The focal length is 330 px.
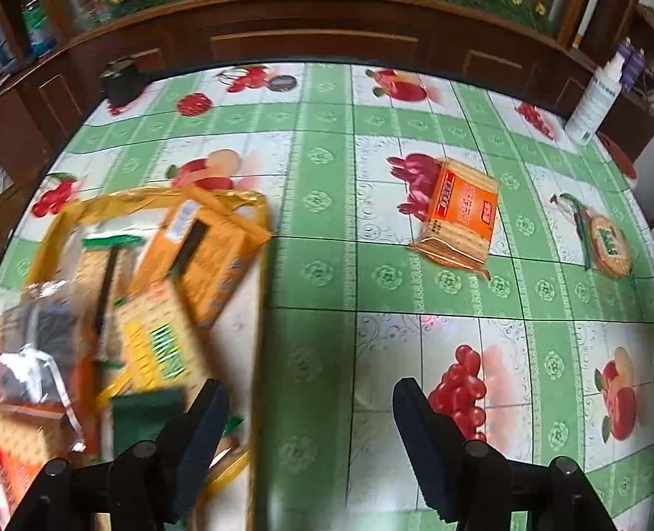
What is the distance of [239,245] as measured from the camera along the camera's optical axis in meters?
0.188

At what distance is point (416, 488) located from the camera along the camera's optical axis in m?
0.160

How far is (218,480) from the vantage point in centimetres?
15.2

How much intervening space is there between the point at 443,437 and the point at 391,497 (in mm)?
123

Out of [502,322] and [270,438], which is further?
[502,322]

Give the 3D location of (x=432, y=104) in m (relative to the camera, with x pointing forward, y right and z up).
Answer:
(0.345, 0.127, 0.195)

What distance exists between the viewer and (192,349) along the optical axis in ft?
0.518

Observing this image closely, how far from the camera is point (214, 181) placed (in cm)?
27.1

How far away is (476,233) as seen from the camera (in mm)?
231

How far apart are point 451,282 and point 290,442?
0.516 ft

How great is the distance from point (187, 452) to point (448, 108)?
0.408m

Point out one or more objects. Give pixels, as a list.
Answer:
- tray (253, 323)

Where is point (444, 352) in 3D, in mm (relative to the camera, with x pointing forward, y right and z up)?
(204, 79, -56)

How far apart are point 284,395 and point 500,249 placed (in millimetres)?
206

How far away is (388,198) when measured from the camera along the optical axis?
0.268 metres

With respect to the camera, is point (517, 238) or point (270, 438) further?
point (517, 238)

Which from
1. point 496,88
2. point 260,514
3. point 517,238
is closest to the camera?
point 260,514

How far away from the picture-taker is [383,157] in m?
0.292
